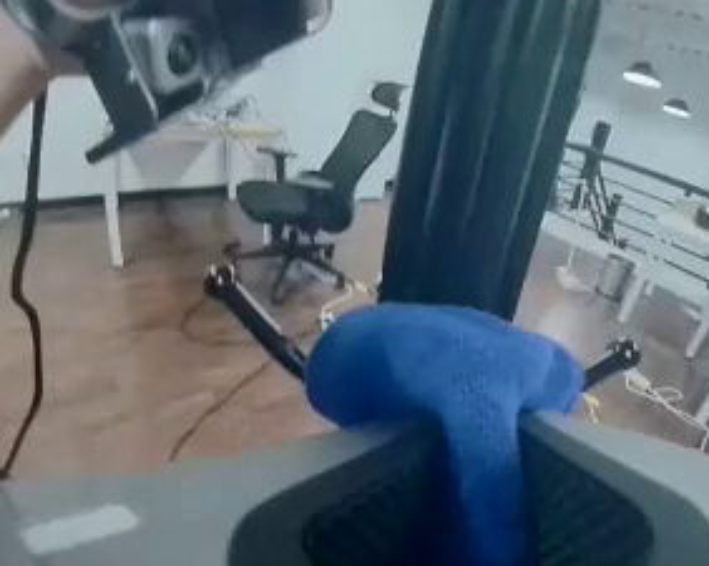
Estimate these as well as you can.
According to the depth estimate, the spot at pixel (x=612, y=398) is five feet from the camera.
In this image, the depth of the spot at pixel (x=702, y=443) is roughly four feet.
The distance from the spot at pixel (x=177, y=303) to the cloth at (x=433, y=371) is seven feet.
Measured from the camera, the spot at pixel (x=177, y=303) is seven feet away.
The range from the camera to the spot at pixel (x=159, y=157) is nine feet.
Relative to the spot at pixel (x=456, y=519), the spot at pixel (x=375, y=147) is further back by six feet.
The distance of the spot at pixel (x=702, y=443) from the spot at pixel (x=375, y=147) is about seven feet.
